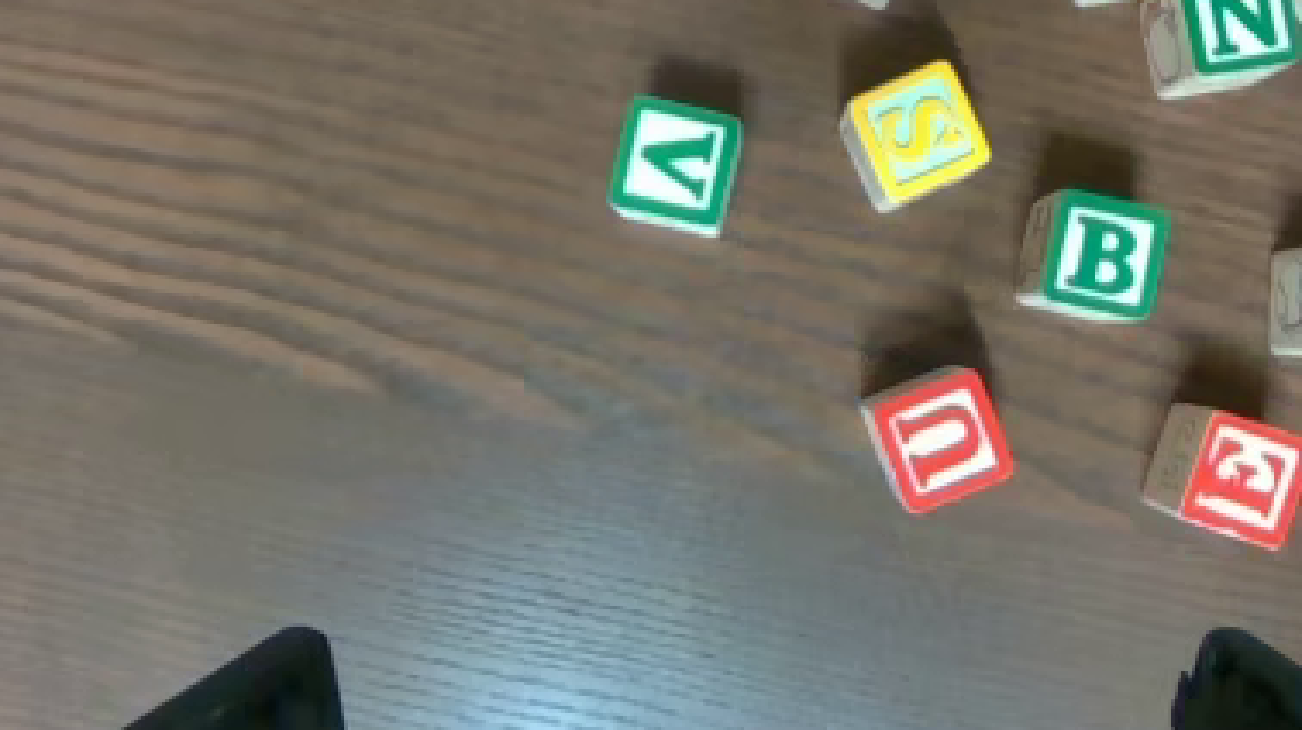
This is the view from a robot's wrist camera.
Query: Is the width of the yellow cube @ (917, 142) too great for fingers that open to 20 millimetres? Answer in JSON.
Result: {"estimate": true}
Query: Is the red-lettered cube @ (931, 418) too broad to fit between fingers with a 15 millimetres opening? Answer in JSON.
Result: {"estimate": true}
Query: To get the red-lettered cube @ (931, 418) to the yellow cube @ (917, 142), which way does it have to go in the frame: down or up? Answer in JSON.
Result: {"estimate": "up"}
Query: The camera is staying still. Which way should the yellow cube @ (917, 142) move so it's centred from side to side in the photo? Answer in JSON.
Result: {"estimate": "left"}
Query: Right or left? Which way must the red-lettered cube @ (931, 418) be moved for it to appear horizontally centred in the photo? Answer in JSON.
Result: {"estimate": "left"}
